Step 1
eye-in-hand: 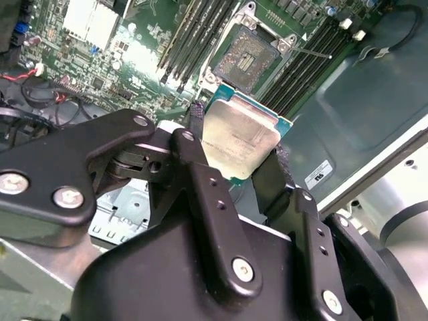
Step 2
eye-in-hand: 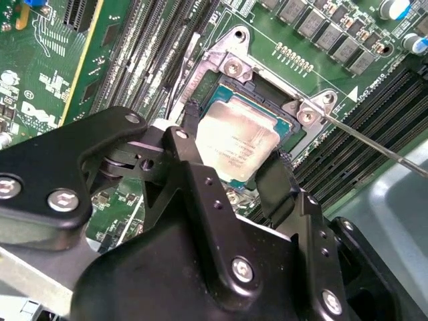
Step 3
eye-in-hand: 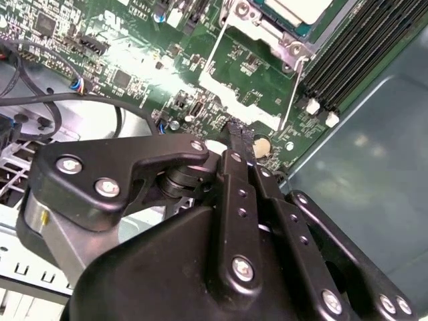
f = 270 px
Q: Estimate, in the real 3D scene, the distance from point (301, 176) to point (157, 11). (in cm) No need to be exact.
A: Straight line: 17 centimetres.
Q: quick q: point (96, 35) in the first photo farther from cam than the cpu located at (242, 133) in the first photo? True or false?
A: true
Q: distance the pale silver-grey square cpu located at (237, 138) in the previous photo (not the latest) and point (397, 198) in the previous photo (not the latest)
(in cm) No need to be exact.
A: 10 centimetres or so.
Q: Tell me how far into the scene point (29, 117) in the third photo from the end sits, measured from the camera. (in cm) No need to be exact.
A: It's roughly 27 centimetres from the lens.
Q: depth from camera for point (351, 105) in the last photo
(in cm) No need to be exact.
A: Roughly 21 centimetres.
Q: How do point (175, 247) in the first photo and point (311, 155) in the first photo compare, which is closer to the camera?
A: Point (175, 247) in the first photo.
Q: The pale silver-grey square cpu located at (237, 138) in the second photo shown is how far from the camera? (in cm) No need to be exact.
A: That's 14 centimetres.
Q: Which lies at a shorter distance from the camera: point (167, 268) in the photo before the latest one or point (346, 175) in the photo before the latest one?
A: Point (167, 268) in the photo before the latest one.
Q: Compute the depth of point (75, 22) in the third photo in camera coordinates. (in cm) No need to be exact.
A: Depth: 18 centimetres.
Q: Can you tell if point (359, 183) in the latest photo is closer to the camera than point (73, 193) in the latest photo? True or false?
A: false
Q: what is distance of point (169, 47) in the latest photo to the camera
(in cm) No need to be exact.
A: Point (169, 47) in the latest photo sits about 19 centimetres away.
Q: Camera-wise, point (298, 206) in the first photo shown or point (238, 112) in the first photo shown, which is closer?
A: Looks like point (298, 206) in the first photo shown.
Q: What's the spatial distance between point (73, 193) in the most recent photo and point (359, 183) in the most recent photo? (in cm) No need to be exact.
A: ~17 centimetres
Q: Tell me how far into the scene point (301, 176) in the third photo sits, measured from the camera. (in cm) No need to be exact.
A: Roughly 23 centimetres.
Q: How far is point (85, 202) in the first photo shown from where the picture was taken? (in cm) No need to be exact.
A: Somewhere near 6 centimetres.
